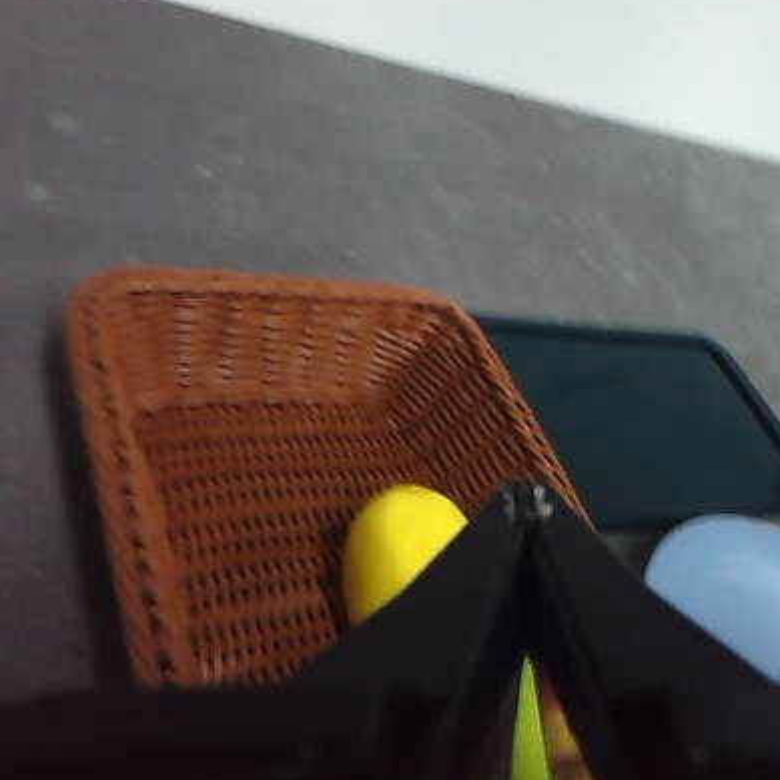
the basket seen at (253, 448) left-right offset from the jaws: left: 123 mm
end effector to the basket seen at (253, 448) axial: 249 mm
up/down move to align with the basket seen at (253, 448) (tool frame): down: 123 mm
